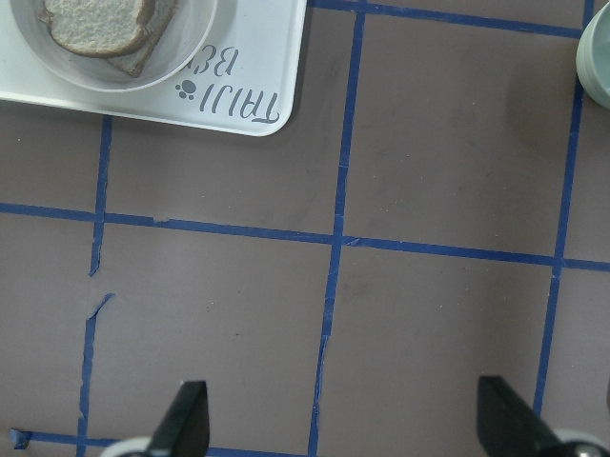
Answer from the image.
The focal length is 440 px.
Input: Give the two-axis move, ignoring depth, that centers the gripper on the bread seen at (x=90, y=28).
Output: left 21.4 cm, up 21.5 cm
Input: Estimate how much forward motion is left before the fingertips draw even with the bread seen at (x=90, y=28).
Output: 27.4 cm
